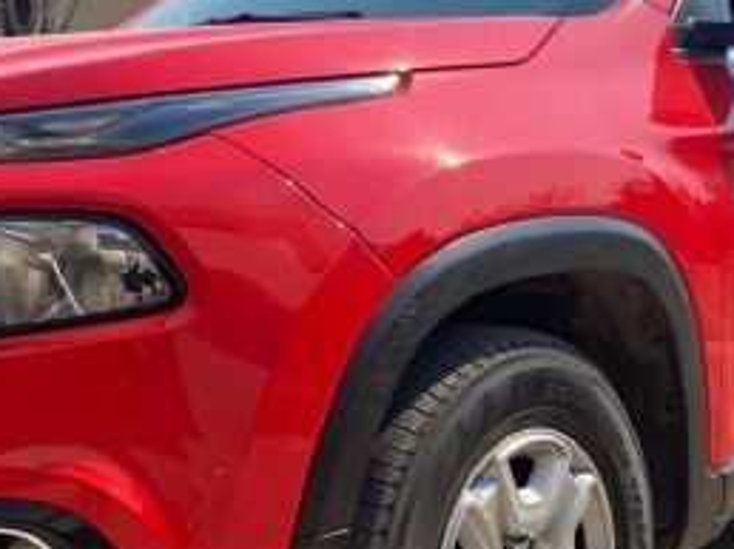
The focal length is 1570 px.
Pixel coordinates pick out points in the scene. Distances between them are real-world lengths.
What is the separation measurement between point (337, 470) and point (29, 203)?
1.93 feet

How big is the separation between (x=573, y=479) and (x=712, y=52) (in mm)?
937

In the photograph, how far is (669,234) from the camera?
2889 millimetres

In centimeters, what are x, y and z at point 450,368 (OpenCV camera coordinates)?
(13, 15, 249)

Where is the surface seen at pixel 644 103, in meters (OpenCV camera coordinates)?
(0.51, -0.32, 2.91)

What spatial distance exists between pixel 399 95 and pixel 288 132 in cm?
24

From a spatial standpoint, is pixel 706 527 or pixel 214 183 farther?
pixel 706 527

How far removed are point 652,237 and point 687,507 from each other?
0.56m

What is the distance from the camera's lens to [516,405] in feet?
8.43

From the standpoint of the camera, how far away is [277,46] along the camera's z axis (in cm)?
245

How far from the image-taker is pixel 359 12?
325 cm

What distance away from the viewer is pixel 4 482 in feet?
7.10

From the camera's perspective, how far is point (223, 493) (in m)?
2.21

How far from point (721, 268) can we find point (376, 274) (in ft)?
3.13

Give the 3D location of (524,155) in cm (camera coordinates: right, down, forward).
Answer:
(26, -20, 261)

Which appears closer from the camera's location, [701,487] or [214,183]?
[214,183]

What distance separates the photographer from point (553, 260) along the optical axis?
2.64 metres

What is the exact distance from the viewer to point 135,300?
219cm

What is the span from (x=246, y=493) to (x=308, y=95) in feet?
2.02

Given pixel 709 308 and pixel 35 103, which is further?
pixel 709 308

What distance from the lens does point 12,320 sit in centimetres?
219
